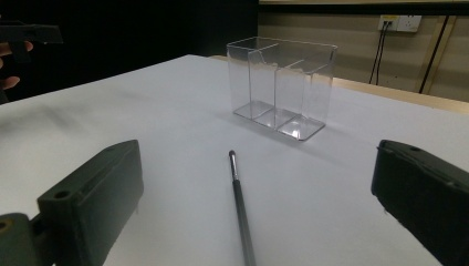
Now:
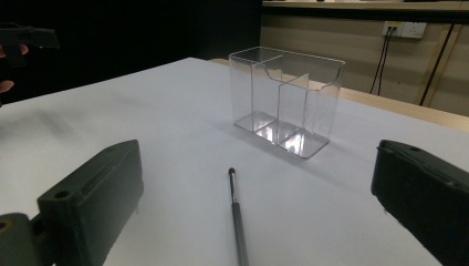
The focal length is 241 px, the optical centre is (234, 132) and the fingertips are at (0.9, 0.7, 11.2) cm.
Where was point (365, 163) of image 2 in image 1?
[361, 144]
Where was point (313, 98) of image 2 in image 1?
[308, 81]
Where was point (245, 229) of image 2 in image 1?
[246, 205]
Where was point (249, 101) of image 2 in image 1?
[247, 91]
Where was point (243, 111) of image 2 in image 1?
[242, 100]
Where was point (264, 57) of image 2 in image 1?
[261, 45]
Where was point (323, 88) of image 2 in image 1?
[317, 71]
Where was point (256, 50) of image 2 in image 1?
[253, 40]
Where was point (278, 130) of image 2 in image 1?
[275, 116]
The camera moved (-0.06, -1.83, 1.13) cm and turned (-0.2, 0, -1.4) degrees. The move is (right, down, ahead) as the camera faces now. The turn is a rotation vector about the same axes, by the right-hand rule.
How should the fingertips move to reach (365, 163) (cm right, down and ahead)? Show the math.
In image 1: (361, 144)
Lens distortion: small
With the camera's turn undone = (361, 144) rotated by (0.2, 0, 1.4) degrees = (361, 146)
Shift in y = 146 − 163 = -17 px
Pixels from centre = 146 − 132 = 14 px
Depth = (focal length × move down − pixels from centre × move ahead) ÷ shift = (241 × (-1.83) − 14 × 1.13) ÷ (-17) = (-441.03 − 15.82) ÷ (-17) = -456.85 ÷ (-17) = 26.9 cm
Right of the camera ≈ 14.8 cm
Down from the camera ≈ 3.5 cm
From the fingertips = (right, down, depth) − fingertips = (14.8, 3.5, 26.9) − (0.9, 0.7, 11.2) = (13.9, 2.8, 15.7) cm
Between the fingers? no
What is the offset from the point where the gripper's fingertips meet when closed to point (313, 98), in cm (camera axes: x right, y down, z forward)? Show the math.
In image 1: (308, 81)
Lens distortion: small
With the camera's turn undone = (308, 81) rotated by (0.2, 0, 1.4) degrees = (309, 82)
Shift in y = 82 − 98 = -16 px
Pixels from centre = 82 − 132 = -50 px
Depth = (focal length × move down − pixels from centre × move ahead) ÷ shift = (241 × (-1.83) − (-50) × 1.13) ÷ (-16) = (-441.03 − (-56.5)) ÷ (-16) = -384.53 ÷ (-16) = 24.0 cm
Right of the camera = (x − centre x) × depth ÷ focal length = (313 − 234) × 24.0 ÷ 241 = 7.9 cm
Down from the camera = (y − centre y) × depth ÷ focal length = (98 − 132) × 24.0 ÷ 241 = -3.4 cm
From the fingertips = (right, down, depth) − fingertips = (7.9, -3.4, 24.0) − (0.9, 0.7, 11.2) = (7.0, -4.1, 12.8) cm
Between the fingers? no
